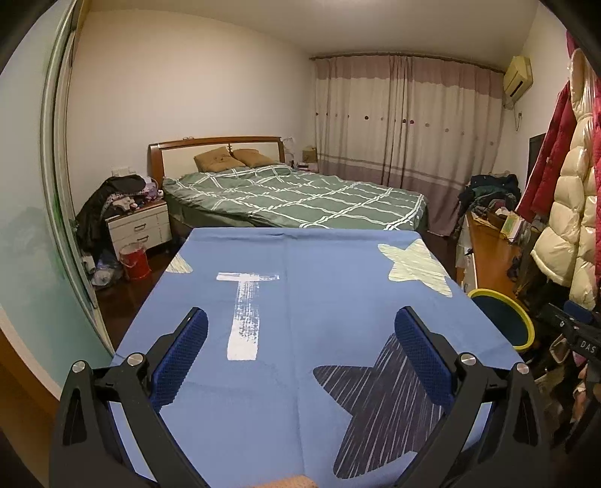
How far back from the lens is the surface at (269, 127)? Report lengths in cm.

around 292.4 centimetres

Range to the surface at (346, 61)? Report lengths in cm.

around 265.7 centimetres

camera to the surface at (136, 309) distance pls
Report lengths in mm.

around 1277 millimetres

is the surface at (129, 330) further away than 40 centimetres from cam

no

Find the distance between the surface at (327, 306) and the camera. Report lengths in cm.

around 36.8 centimetres

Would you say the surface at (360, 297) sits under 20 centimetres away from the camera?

no

